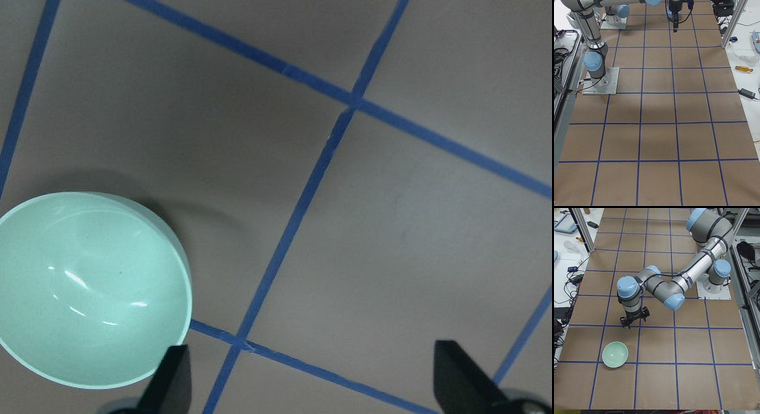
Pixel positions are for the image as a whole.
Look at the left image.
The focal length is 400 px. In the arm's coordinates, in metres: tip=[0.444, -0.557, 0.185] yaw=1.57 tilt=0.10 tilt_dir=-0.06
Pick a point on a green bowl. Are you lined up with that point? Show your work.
Green bowl: pixel (87, 289)
Where the gripper would land: (295, 231)
Error right in the picture: about -0.177 m
Error up in the picture: about -0.043 m
Picture right, in the arm's axes = (cos(yaw), sin(yaw)) = (cos(1.57), sin(1.57)) = (0.001, 1.000)
Picture up, in the arm's axes = (-sin(yaw), cos(yaw)) = (-1.000, 0.001)
Move = error right * picture right + error up * picture up = -0.177 * (0.001, 1.000) + (-0.043) * (-1.000, 0.001) = (0.043, -0.177) m
Goal = tip + move = (0.444, -0.557) + (0.043, -0.177) = (0.487, -0.734) m
Length of the move = sqrt(0.043^2 + (-0.177)^2) = 0.182 m
Lined up (within 0.02 m)? 0.182 >= 0.02, so no
